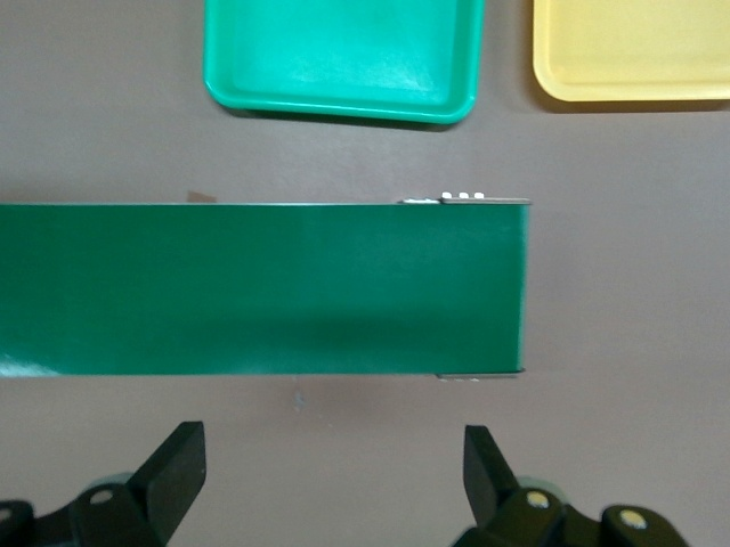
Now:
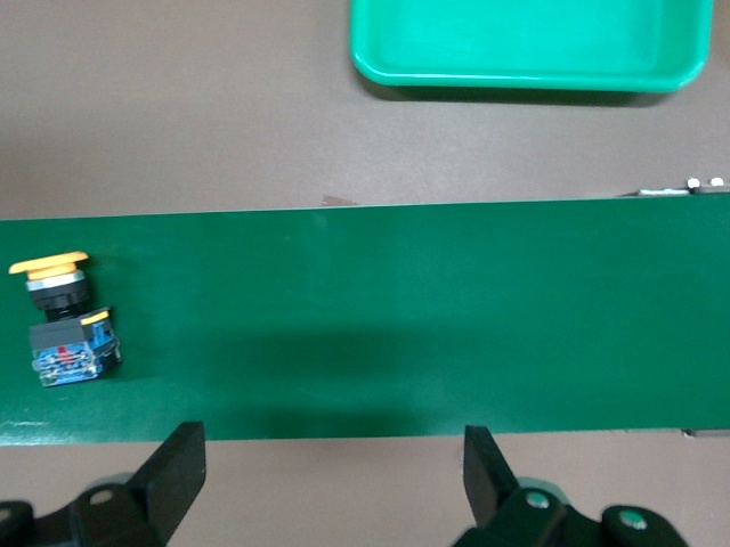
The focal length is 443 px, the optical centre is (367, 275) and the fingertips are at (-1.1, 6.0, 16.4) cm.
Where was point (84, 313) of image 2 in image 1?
out of view
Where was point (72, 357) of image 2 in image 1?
out of view
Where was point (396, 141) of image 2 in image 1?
[245, 150]
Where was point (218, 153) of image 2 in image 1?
[102, 153]
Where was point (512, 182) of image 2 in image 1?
[337, 186]
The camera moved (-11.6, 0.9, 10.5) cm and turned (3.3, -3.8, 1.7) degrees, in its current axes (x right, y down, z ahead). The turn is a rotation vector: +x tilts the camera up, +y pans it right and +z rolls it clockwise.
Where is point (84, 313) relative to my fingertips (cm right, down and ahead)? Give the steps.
Match in image 1: out of view, so can't triangulate
Estimated depth ≈ 27.3 cm
Right of the camera ≈ -17.6 cm
Down from the camera ≈ 2.4 cm
From the fingertips = (right, down, depth) - fingertips = (-17.6, 2.4, 27.3) - (-1.1, 6.0, 16.4) = (-16.5, -3.6, 10.9) cm
Would the fingertips close on that exact spot? no
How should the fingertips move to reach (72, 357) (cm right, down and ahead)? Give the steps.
Match in image 1: out of view, so can't triangulate
Estimated depth ≈ 26.6 cm
Right of the camera ≈ -18.0 cm
Down from the camera ≈ 5.0 cm
From the fingertips = (right, down, depth) - fingertips = (-18.0, 5.0, 26.6) - (-1.1, 6.0, 16.4) = (-16.9, -1.0, 10.2) cm
Would the fingertips close on that exact spot? no
